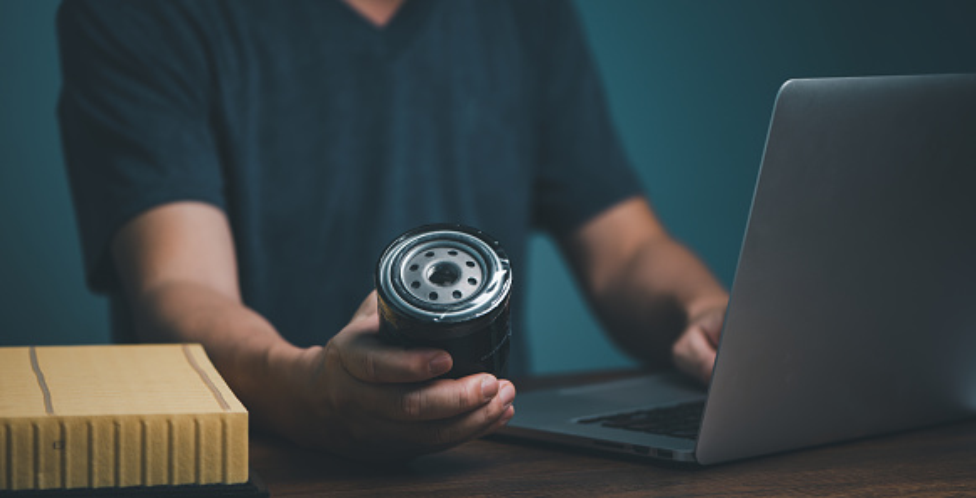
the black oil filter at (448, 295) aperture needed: 78 mm.
